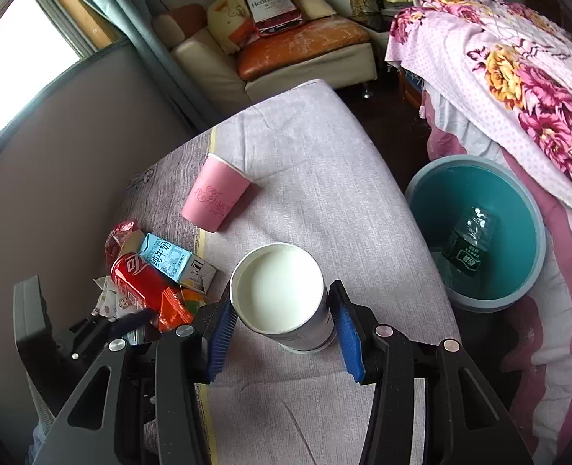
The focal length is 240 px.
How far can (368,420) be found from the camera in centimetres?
14.5

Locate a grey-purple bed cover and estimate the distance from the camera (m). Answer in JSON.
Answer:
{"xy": [327, 165], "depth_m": 0.291}

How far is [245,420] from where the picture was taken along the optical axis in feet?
0.589

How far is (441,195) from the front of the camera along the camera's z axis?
33.1cm

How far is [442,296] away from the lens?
174 millimetres

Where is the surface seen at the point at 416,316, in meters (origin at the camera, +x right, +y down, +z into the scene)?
(0.114, 0.074, 0.174)

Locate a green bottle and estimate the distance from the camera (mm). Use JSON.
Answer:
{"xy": [469, 245], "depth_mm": 316}

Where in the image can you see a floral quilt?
[519,65]

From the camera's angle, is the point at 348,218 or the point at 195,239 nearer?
the point at 348,218

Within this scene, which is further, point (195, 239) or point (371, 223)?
point (195, 239)

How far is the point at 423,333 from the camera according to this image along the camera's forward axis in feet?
0.541

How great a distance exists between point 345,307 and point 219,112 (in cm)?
117.0

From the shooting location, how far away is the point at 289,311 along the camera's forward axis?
9.4 centimetres

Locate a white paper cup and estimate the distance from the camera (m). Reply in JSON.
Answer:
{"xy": [278, 287], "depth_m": 0.100}

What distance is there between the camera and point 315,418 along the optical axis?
0.533 feet

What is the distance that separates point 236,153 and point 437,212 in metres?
0.369

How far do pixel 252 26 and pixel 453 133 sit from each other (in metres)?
1.178

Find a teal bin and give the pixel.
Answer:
[519,226]

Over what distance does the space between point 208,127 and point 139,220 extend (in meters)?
0.820

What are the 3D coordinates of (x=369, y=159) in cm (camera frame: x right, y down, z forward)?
(10.4, -9.0, 27.0)

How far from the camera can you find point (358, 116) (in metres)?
1.066

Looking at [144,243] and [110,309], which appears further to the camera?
[144,243]
